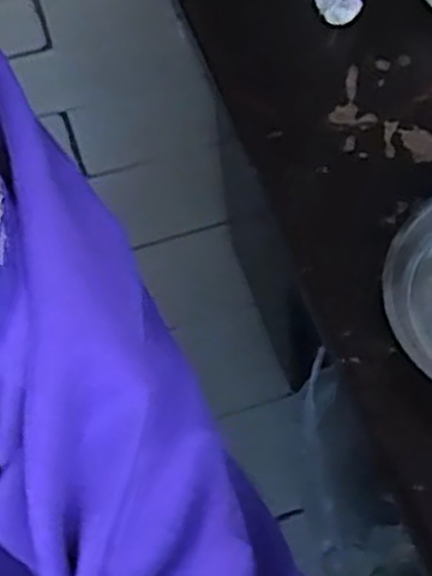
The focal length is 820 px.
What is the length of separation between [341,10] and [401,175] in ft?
0.58

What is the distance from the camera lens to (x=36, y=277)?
0.27 metres

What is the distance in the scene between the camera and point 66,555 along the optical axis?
31.0cm

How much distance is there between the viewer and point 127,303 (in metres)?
0.29

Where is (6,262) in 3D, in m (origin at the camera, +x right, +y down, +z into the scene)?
(-0.062, -0.007, 0.262)

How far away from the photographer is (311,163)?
0.68 m

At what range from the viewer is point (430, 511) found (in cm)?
50.8

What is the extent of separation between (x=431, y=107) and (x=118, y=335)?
0.50 metres

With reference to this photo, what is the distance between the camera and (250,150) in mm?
712

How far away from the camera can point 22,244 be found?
0.26 metres

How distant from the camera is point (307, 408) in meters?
0.92

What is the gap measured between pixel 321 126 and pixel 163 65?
1.44 metres

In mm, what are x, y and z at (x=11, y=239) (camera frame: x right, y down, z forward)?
(-61, -14, 264)

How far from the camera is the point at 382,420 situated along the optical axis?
54.7 cm

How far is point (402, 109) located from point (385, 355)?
237 millimetres

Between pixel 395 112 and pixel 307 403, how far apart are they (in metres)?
0.36

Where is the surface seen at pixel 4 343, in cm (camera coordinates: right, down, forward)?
(-6.5, 1.8, 26.8)
